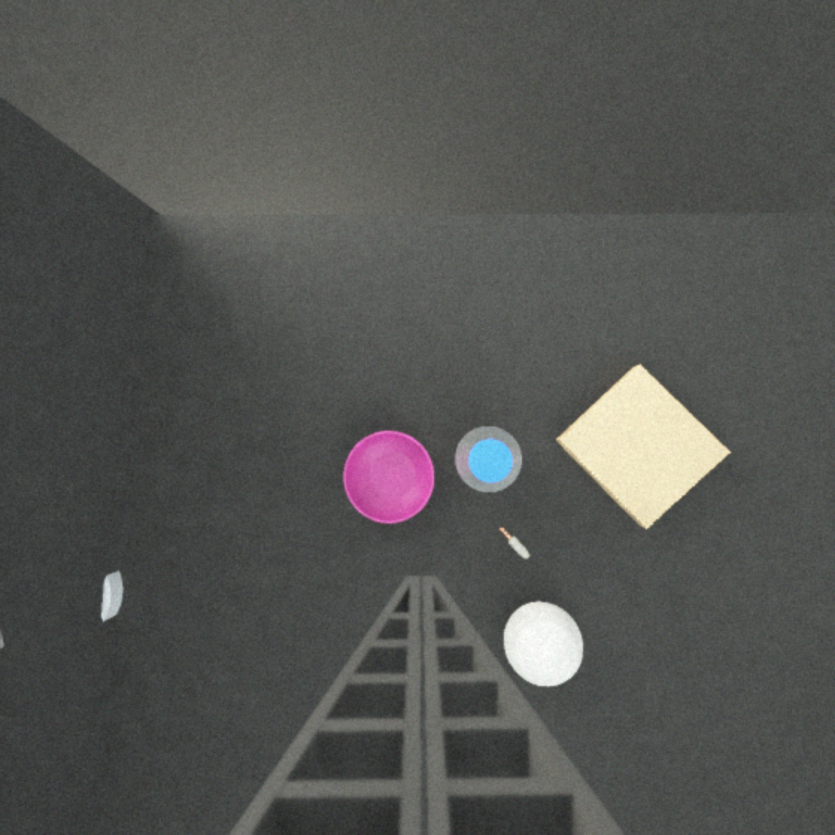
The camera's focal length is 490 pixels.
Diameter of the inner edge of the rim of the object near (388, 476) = 81 mm
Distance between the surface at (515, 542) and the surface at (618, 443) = 130 mm
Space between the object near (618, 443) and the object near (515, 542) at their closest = 91 mm
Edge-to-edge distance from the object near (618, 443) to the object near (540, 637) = 103 mm
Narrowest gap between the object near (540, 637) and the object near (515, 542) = 38 mm
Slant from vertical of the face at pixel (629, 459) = 90 deg
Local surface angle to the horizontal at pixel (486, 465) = 0 deg
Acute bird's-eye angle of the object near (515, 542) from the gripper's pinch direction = 49 deg
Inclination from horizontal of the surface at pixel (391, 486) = 0 deg
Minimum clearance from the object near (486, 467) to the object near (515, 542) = 43 mm
